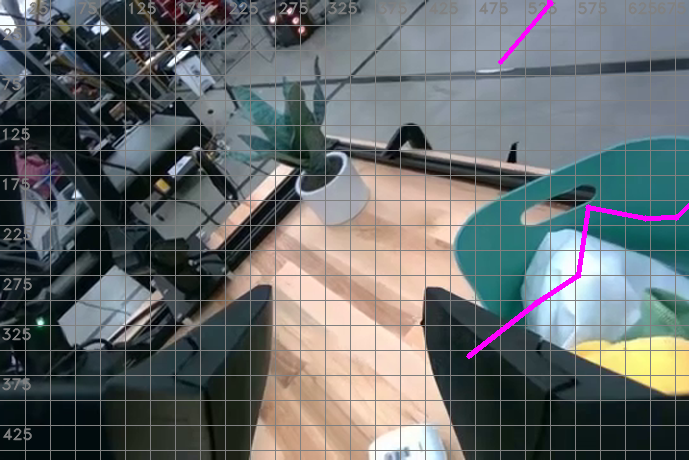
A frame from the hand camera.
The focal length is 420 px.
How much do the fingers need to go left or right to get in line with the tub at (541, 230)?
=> Roughly 7.6 inches to the right for the tub at (541, 230).
